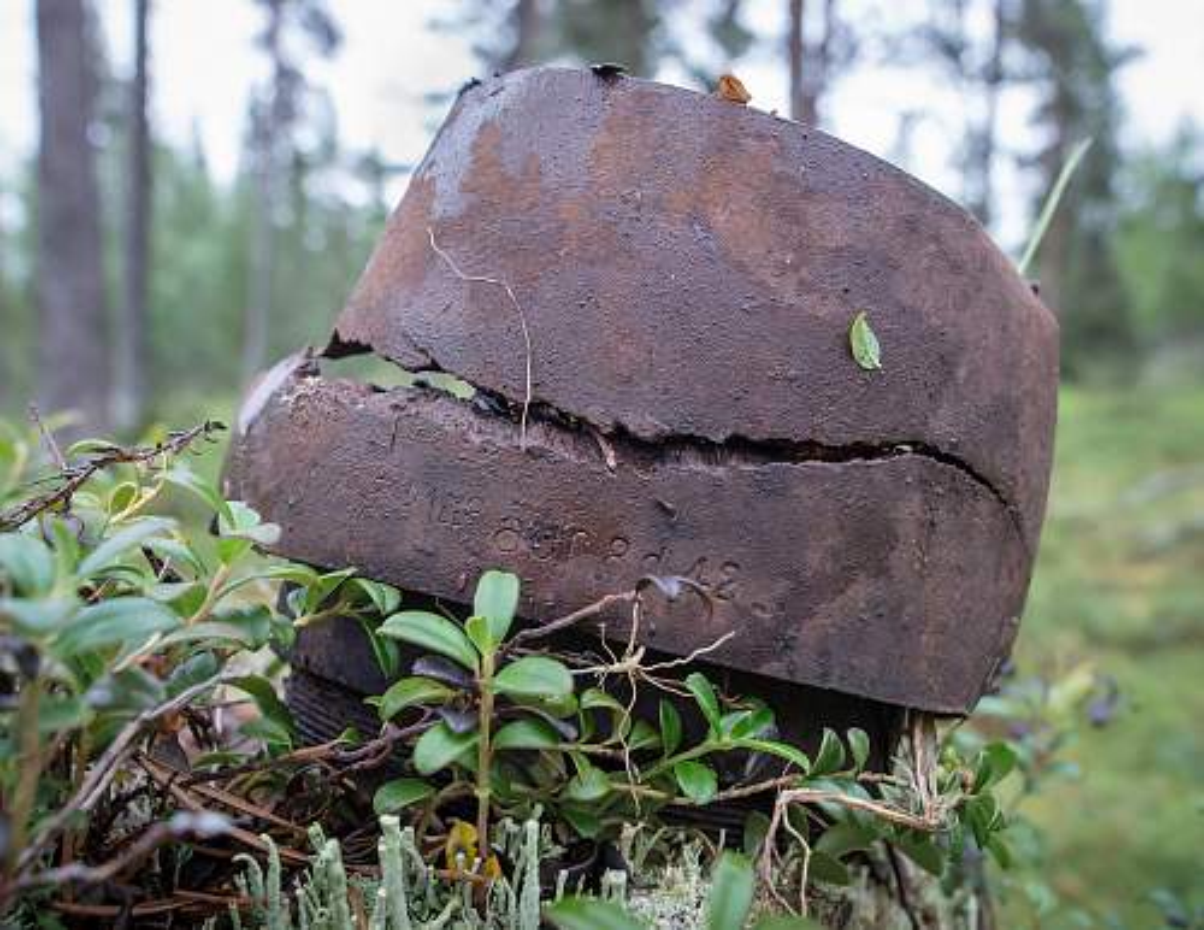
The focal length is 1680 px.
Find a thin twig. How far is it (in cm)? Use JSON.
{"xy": [111, 764], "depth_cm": 23.8}
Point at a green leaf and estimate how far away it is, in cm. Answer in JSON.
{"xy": [114, 625], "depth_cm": 22.7}
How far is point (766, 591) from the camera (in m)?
0.28
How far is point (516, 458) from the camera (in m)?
0.28
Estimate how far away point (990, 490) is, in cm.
30.6
